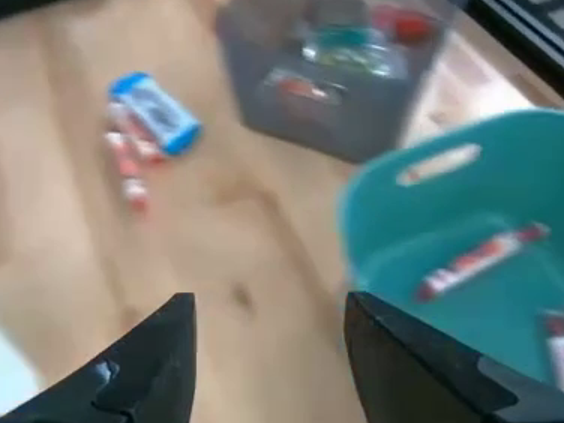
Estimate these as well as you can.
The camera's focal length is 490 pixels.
Tell me the distance from the camera to the teal bin at x=510, y=270. Give it in cm.

~28.0 centimeters

State whether the teal bin at x=510, y=270 appears left or right of the gripper.

right

